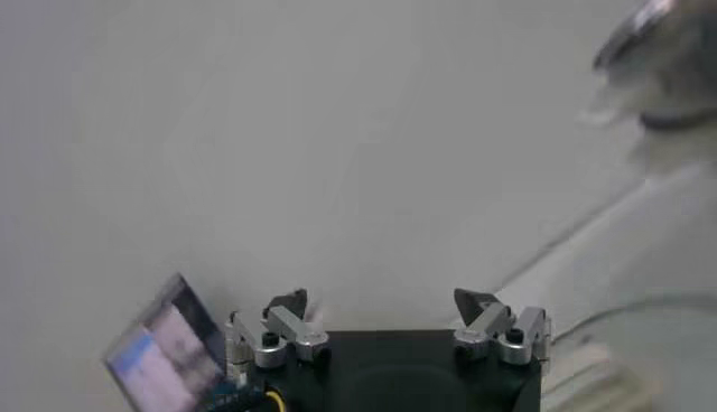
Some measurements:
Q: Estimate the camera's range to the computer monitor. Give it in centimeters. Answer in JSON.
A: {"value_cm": 86.8}
